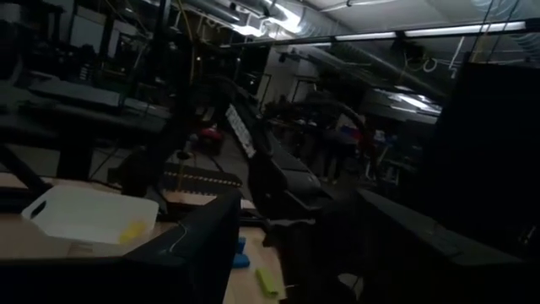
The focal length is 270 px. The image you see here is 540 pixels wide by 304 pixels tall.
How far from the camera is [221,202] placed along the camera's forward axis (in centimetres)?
9.0

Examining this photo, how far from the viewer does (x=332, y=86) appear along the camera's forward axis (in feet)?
16.977

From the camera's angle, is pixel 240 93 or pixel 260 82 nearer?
pixel 240 93

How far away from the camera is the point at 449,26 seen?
2.715m

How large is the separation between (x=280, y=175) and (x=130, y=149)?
79.8 centimetres

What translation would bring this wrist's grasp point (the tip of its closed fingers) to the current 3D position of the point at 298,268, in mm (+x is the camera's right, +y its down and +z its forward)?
(14, 91, 149)

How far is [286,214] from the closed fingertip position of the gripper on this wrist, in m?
0.166

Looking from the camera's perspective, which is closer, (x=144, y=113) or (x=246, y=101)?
(x=246, y=101)

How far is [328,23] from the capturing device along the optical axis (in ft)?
15.111

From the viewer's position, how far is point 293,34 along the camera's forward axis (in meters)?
4.752

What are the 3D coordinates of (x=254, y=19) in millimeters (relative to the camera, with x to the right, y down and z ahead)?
(-320, -2324, 4730)

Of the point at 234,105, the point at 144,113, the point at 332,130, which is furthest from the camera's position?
the point at 332,130

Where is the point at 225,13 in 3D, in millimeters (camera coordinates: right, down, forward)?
(-805, -2390, 4653)

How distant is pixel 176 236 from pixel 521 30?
3065 mm

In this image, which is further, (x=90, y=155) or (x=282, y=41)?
(x=282, y=41)

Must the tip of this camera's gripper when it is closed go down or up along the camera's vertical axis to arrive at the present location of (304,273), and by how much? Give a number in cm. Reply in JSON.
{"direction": "down", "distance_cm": 9.3}

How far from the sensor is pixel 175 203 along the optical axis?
0.751m

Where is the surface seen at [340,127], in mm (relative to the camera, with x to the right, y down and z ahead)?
(1183, -439, 4792)

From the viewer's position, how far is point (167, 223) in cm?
67.9

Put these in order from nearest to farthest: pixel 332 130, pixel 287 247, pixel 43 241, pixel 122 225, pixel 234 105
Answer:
pixel 287 247, pixel 234 105, pixel 43 241, pixel 122 225, pixel 332 130

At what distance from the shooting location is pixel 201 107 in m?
0.428

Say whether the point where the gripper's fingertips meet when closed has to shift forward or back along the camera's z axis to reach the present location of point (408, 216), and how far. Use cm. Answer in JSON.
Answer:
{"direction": "back", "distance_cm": 3.0}

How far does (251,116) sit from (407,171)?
9.961ft

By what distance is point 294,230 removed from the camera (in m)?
0.270

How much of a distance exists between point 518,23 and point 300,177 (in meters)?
2.851

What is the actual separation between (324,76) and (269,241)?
17.074 feet

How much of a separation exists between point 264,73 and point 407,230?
537.0cm
